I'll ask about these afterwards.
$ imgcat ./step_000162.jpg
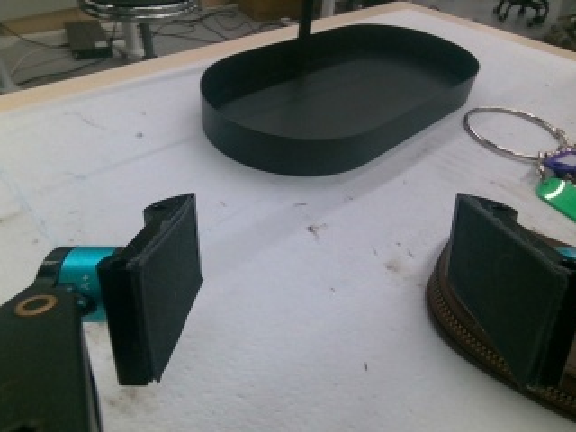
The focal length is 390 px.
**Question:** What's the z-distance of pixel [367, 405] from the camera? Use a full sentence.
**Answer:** As far as I can tell, pixel [367, 405] is 16.1cm from the camera.

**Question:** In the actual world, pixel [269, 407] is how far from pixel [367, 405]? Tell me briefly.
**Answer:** The estimated distance from pixel [367, 405] to pixel [269, 407] is 4.1cm.

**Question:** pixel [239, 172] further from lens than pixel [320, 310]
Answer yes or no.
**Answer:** yes

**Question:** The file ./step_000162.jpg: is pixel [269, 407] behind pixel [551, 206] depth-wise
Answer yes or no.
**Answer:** no

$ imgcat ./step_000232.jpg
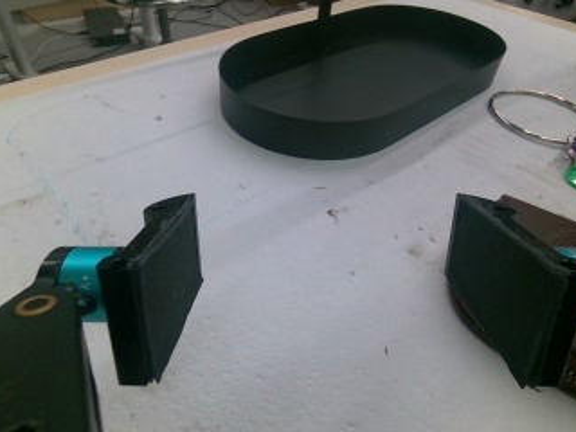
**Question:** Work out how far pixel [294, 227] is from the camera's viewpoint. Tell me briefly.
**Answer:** From the lens, pixel [294, 227] is about 22.1cm away.

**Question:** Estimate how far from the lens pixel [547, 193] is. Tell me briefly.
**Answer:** Pixel [547, 193] sits 25.5cm from the camera.

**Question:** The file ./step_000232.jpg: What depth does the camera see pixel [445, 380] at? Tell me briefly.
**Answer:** The range from the camera to pixel [445, 380] is 16.3cm.

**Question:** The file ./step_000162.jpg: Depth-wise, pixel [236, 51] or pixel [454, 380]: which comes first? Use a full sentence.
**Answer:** From the camera's viewpoint, the closer of pixel [236, 51] and pixel [454, 380] is pixel [454, 380].

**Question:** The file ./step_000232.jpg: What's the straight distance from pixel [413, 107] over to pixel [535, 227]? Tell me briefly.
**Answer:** Taking depth into account, pixel [413, 107] and pixel [535, 227] are 11.6cm apart.

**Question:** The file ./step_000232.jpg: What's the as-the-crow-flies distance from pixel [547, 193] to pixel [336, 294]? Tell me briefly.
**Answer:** Taking depth into account, pixel [547, 193] and pixel [336, 294] are 17.1cm apart.

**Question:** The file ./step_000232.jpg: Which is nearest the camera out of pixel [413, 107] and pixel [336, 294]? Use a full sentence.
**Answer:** In the depth comparison of pixel [413, 107] and pixel [336, 294], the closer one is pixel [336, 294].

